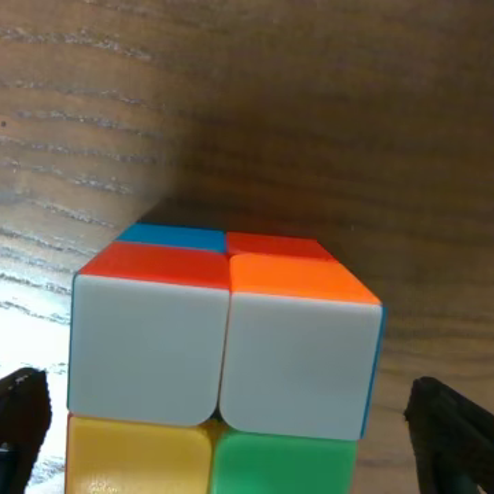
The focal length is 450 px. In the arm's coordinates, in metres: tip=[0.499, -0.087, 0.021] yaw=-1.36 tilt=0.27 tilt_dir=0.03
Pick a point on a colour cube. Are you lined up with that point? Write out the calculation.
Colour cube: pixel (227, 321)
Going straight down, the gripper lands at: (224, 408)
Offset right in the image ≈ -0.001 m
Offset up in the image ≈ 0.026 m
Image right, in the arm's axes = (cos(yaw), sin(yaw)) = (cos(-1.36), sin(-1.36)) = (0.209, -0.978)
Image up, in the arm's axes = (-sin(yaw), cos(yaw)) = (0.978, 0.209)
Move = offset right × image right + offset up × image up = -0.001 × (0.209, -0.978) + 0.026 × (0.978, 0.209) = (0.025, 0.006) m
New position = tip + move = (0.499, -0.087) + (0.025, 0.006) = (0.524, -0.081) m
Distance to move = √(0.025² + 0.006²) = 0.026 m
Lined up (within 0.02 m)? 0.026 ≥ 0.02, so no
